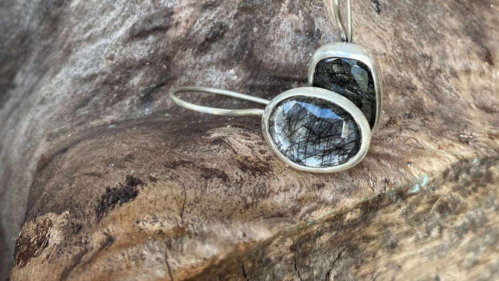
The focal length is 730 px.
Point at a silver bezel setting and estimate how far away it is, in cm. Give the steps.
Position in the image: (334, 100)
Endpoints: (264, 111), (369, 139)
Apparent span = sqrt((369 - 264)^2 + (139 - 111)^2) = 109 px
Actual span ≈ 1.7 cm
Distance = focal length * actual span / apparent span = 730 * 1.7 / 109 = 11.4 cm
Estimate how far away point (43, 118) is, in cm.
13.6
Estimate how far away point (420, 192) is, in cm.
11.6
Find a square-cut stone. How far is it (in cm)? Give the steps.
Position in the image: (348, 83)
Endpoints: (321, 60), (376, 105)
Apparent span = sqrt((376 - 321)^2 + (105 - 60)^2) = 71 px
Actual span ≈ 1.2 cm
Distance = focal length * actual span / apparent span = 730 * 1.2 / 71 = 12.3 cm
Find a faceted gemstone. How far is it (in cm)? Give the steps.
Position in the image: (314, 131)
Endpoints: (269, 118), (360, 146)
Apparent span = sqrt((360 - 269)^2 + (146 - 118)^2) = 95 px
Actual span ≈ 1.5 cm
Distance = focal length * actual span / apparent span = 730 * 1.5 / 95 = 11.5 cm
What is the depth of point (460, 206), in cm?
12.1
